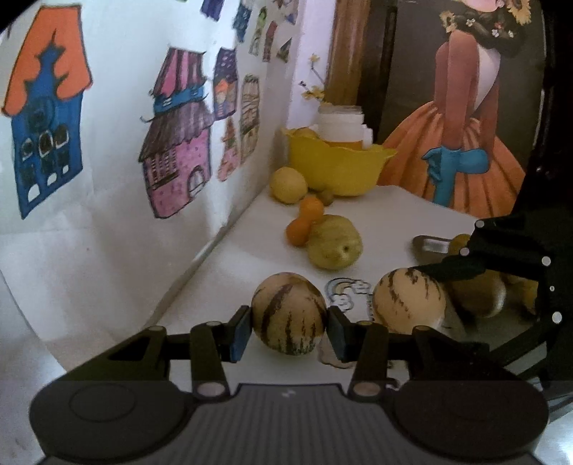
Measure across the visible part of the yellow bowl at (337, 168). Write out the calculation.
Physical size ≈ 16.5 cm
Edge pixels: (288, 154), (379, 176)
Size in the image = √((379 − 288)² + (176 − 154)²) = 94 px
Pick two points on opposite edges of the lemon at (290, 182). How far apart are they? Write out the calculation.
Physical size ≈ 5.6 cm
Edge pixels: (274, 199), (300, 173)
Size in the image = √((300 − 274)² + (199 − 173)²) = 37 px
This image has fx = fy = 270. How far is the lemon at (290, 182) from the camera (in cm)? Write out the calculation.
Depth = focal length × physical size / size in the image = 270 × 5.6 / 37 = 40.9 cm
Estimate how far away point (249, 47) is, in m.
0.212
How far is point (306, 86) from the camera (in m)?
0.438
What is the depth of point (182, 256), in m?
0.179
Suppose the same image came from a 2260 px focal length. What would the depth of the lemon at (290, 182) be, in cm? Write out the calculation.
Depth = focal length × physical size / size in the image = 2260 × 5.6 / 37 = 342.1 cm
